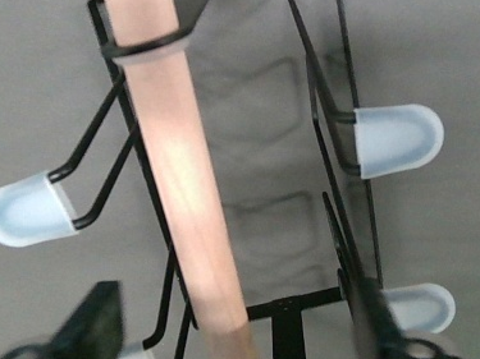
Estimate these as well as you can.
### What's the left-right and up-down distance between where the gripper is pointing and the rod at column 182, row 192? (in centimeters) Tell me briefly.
Jog 0.9 cm left and 5.3 cm up.

